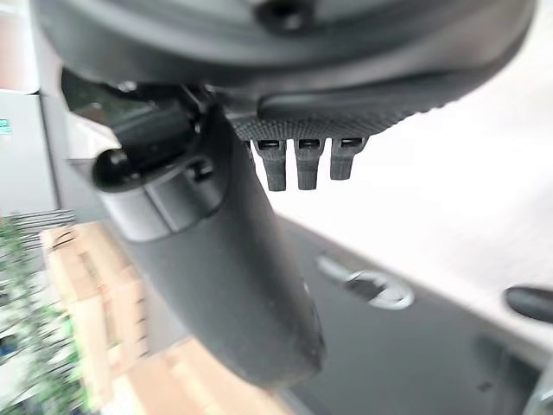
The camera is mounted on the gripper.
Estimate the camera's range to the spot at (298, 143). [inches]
5.5in

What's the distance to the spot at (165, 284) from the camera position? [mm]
62mm

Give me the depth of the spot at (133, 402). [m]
0.343m

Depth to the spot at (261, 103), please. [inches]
2.5in

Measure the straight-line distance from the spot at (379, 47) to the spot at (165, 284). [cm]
6.8cm

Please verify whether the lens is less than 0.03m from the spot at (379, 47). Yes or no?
no

